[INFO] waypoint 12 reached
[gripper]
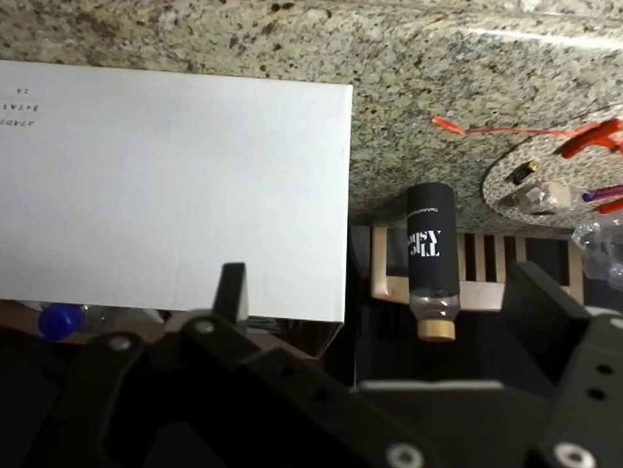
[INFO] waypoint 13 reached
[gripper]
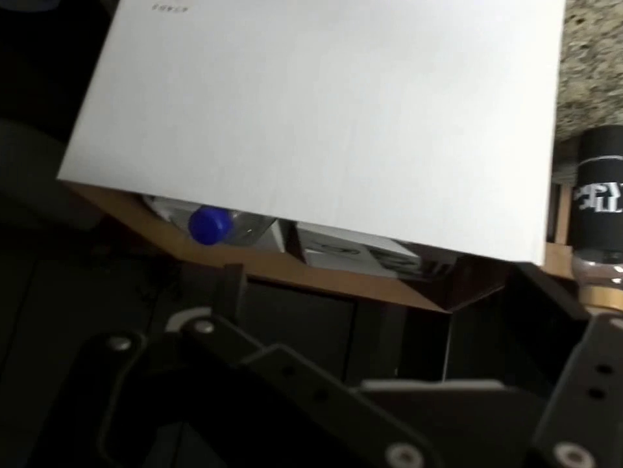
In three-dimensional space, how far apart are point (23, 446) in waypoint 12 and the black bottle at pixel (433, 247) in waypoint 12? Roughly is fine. Roughly 395 centimetres in a straight line.
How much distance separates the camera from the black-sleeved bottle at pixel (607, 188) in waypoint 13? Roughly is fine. That's 60 centimetres.
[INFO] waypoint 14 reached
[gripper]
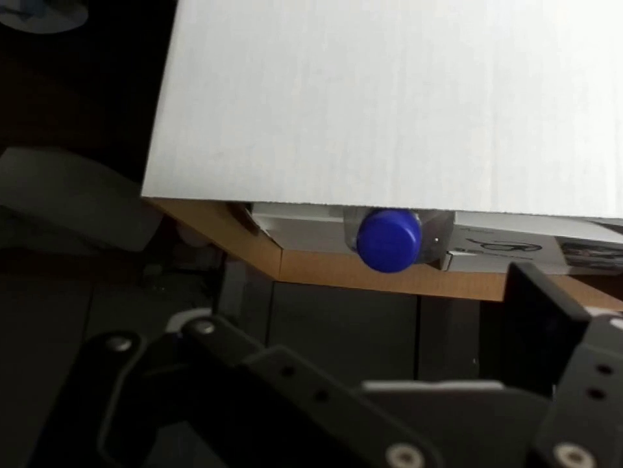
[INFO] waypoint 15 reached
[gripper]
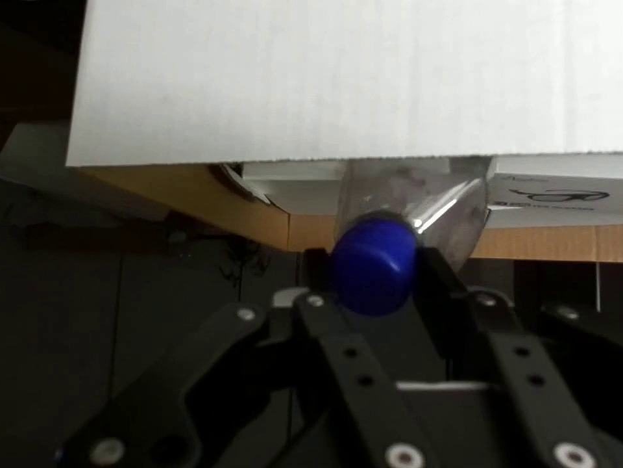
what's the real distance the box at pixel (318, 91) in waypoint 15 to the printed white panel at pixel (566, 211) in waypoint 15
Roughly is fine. roughly 29 centimetres
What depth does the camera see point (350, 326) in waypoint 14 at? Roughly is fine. It's roughly 390 centimetres from the lens.
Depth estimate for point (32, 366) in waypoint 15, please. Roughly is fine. That's 406 centimetres.
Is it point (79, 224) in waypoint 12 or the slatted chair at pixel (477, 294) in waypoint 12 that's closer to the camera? Point (79, 224) in waypoint 12 is nearer.
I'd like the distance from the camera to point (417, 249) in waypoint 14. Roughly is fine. Maybe 23 centimetres.
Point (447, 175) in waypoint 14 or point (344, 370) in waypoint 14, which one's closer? Point (447, 175) in waypoint 14, by the look of it.
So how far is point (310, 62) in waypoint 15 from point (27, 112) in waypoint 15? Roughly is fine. Close to 181 centimetres.
